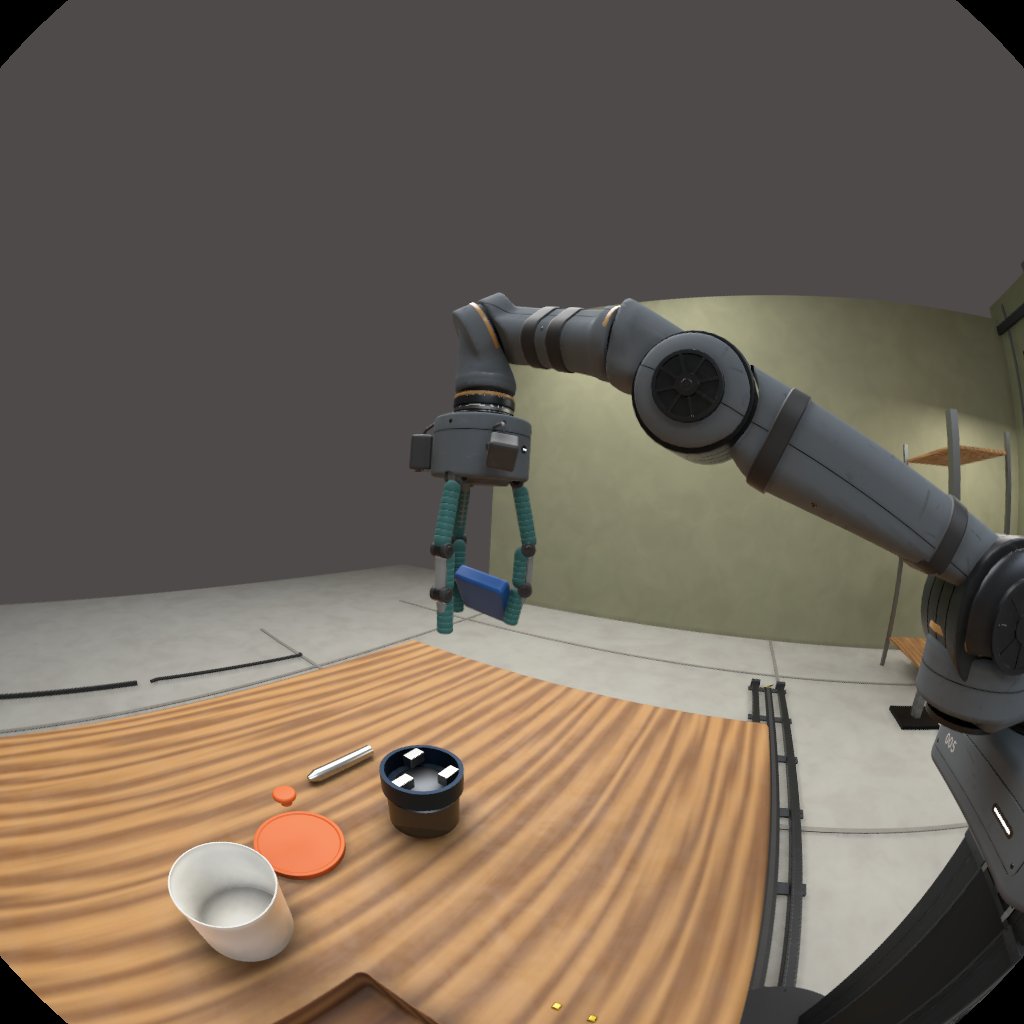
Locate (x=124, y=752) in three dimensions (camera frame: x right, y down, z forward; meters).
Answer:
(-0.654, 0.406, 0.376)

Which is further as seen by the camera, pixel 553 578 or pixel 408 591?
pixel 408 591

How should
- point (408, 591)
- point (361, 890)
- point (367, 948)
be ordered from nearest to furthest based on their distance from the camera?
point (367, 948) → point (361, 890) → point (408, 591)

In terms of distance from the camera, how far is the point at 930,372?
239.7cm

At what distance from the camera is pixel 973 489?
7.145ft

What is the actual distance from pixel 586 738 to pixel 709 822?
1.006 ft

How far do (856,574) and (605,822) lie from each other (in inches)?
160.33

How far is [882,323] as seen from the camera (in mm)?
2653

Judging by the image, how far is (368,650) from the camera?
3007 mm

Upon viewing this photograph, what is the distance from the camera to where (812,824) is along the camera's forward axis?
3.331 ft

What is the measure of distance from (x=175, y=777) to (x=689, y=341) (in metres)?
0.85

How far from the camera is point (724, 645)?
337.6cm

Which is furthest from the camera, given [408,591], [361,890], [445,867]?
[408,591]

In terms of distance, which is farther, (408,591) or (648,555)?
(408,591)

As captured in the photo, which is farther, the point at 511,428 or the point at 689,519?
the point at 689,519

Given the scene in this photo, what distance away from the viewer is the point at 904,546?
0.17 metres

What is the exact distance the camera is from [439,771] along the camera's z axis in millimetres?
485

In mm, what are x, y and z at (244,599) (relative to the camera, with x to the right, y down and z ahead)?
(-3028, 990, 3871)

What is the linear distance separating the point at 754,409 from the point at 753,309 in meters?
4.48

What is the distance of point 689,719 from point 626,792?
298 mm

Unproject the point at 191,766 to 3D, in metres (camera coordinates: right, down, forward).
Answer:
(-0.518, 0.411, 0.423)

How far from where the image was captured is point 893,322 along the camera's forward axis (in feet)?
8.45

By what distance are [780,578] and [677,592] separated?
109.5 cm
